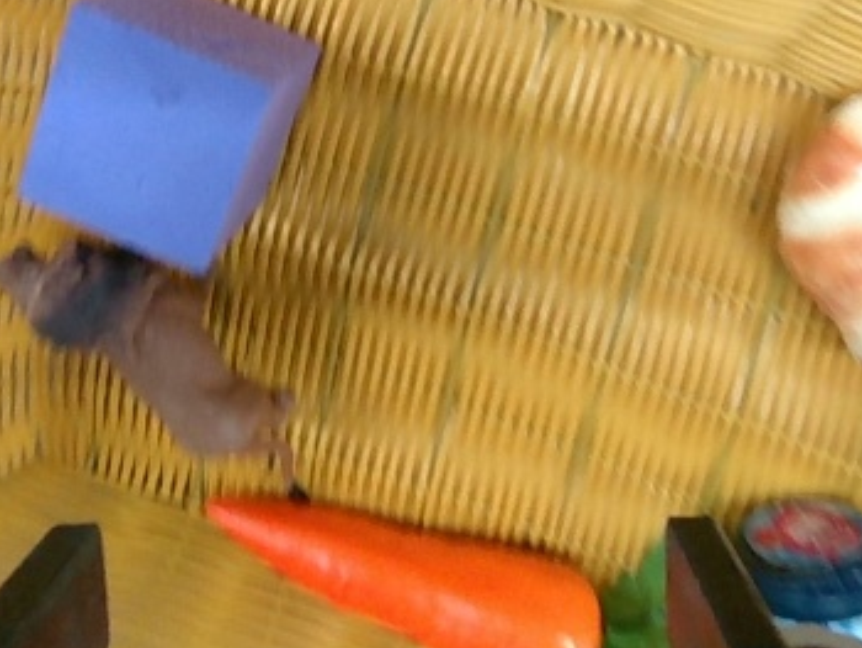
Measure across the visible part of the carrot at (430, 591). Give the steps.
Real span ~ 13.4 cm
Endpoints: (223, 529), (598, 642)
Apparent span = sqrt((598 - 223)**2 + (642 - 529)**2) = 392 px
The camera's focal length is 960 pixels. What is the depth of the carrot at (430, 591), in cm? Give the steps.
Depth = focal length * real span / apparent span = 960 * 13.4 / 392 = 32.8 cm
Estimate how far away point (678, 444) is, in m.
0.328
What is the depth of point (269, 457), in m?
0.348
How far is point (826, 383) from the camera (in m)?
0.317
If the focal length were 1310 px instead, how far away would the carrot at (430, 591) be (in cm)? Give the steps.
Depth = focal length * real span / apparent span = 1310 * 13.4 / 392 = 44.8 cm
